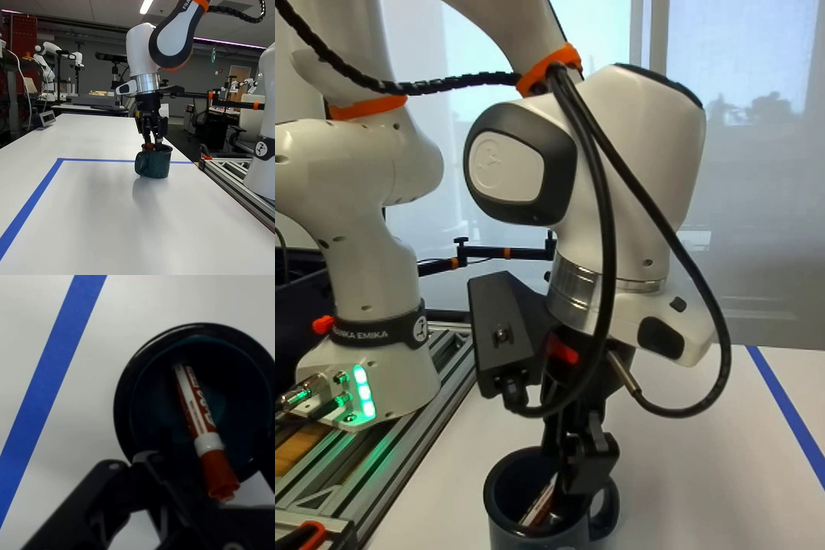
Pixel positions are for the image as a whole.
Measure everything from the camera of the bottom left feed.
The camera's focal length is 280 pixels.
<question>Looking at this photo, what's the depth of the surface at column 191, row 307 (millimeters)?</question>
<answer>236 millimeters</answer>
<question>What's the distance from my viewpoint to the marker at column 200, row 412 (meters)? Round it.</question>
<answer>0.18 meters</answer>
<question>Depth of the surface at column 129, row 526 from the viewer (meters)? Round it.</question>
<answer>0.27 meters</answer>
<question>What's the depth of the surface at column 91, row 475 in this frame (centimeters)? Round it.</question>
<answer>11 centimeters</answer>
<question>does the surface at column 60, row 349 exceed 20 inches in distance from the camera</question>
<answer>No</answer>
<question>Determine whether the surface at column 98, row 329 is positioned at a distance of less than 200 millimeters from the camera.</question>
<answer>No</answer>
